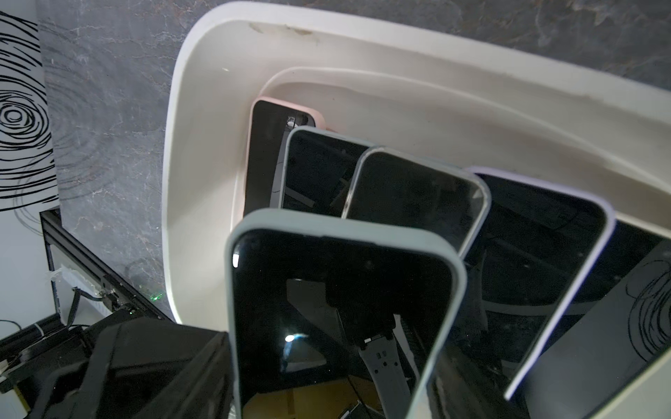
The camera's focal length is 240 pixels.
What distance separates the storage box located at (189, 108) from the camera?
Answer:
172 millimetres, roughly.
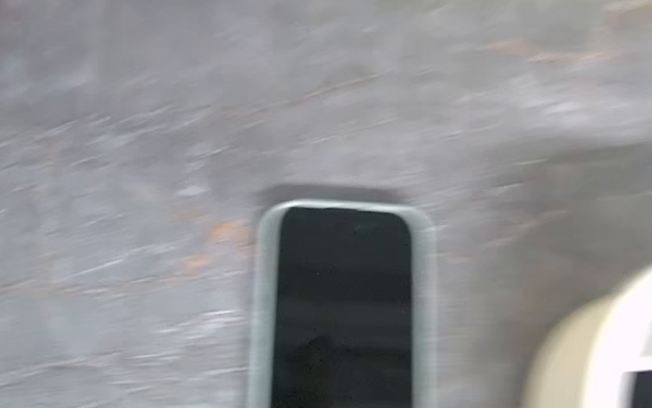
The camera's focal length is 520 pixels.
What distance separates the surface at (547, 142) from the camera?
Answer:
281 millimetres, roughly.
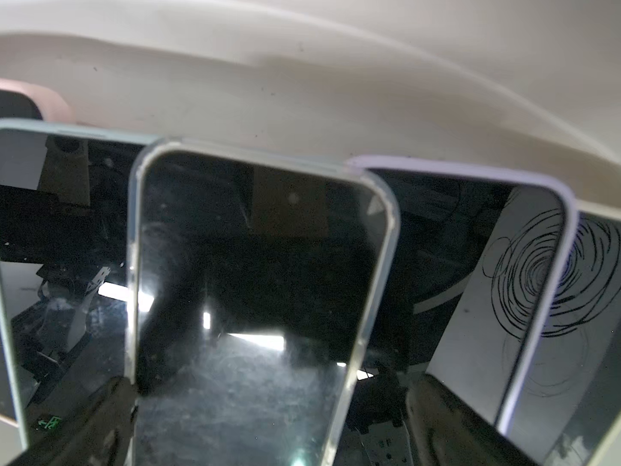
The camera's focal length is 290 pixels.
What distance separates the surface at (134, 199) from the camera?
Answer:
77 millimetres, roughly.
